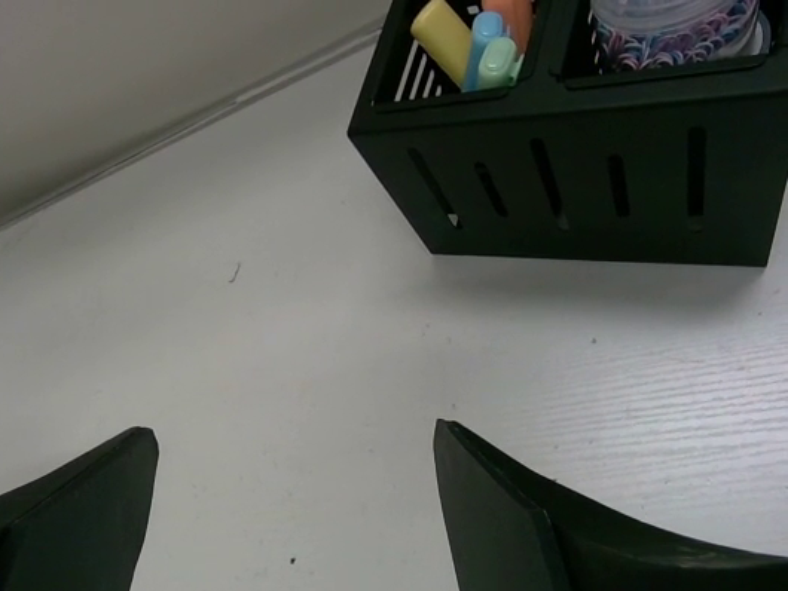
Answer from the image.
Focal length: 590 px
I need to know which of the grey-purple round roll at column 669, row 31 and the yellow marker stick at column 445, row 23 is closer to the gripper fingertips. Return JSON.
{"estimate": "grey-purple round roll"}
